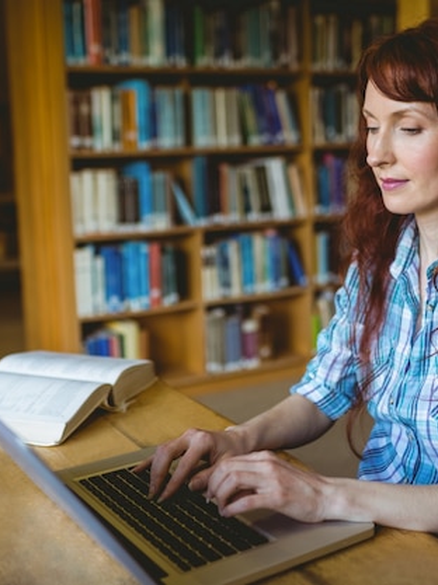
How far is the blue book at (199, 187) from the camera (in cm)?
387.5
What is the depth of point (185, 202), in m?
3.86
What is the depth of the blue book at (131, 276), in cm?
377.7
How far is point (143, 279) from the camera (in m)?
3.80
